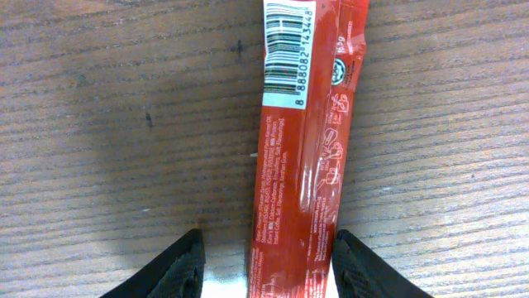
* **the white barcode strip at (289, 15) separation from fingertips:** 75mm
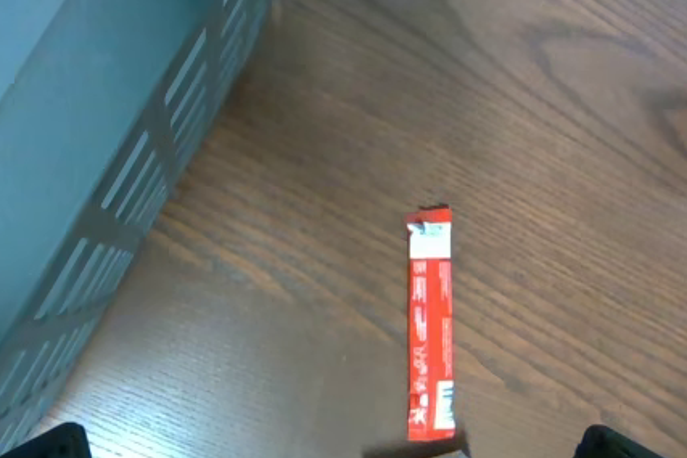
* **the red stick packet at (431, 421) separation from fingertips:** 274mm
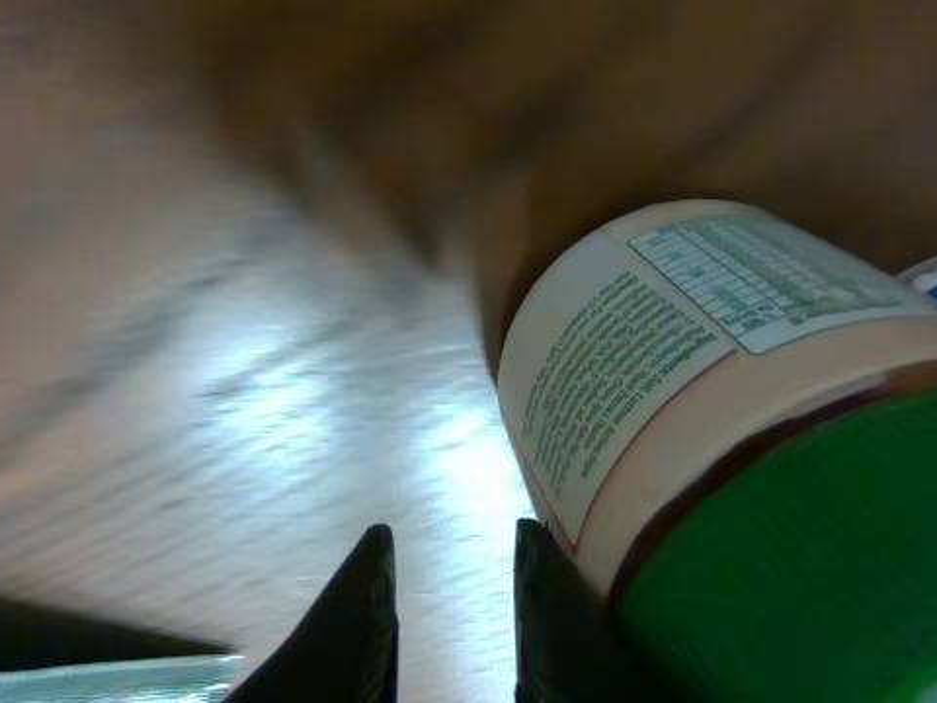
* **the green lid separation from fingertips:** 55mm
